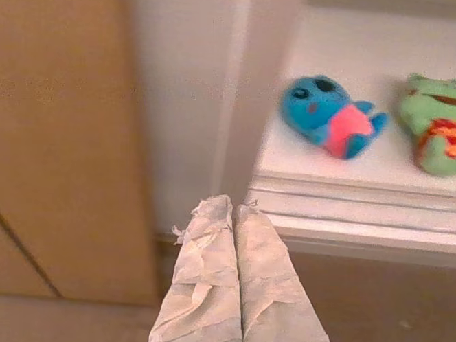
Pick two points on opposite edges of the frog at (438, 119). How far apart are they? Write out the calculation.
Actual size ≈ 17.9 cm
Opposite edges: (427, 78), (455, 175)
Size in the image = √((455 − 427)² + (175 − 78)²) = 101 px
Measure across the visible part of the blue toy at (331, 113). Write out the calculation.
Actual size ≈ 10.4 cm
Opposite edges: (314, 143), (345, 91)
Size in the image = √((345 − 314)² + (143 − 91)²) = 61 px
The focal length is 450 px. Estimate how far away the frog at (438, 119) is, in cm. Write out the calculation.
Distance from the camera = focal length × actual size / size in the image = 450 × 17.9 / 101 = 79.8 cm
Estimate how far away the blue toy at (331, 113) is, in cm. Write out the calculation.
Distance from the camera = focal length × actual size / size in the image = 450 × 10.4 / 61 = 76.7 cm
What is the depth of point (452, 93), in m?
0.765
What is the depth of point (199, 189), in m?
0.620
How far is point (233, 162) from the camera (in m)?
0.563
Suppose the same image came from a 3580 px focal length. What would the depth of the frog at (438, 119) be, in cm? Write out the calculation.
Distance from the camera = focal length × actual size / size in the image = 3580 × 17.9 / 101 = 634.5 cm
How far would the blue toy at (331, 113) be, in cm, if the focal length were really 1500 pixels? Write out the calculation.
Distance from the camera = focal length × actual size / size in the image = 1500 × 10.4 / 61 = 255.7 cm
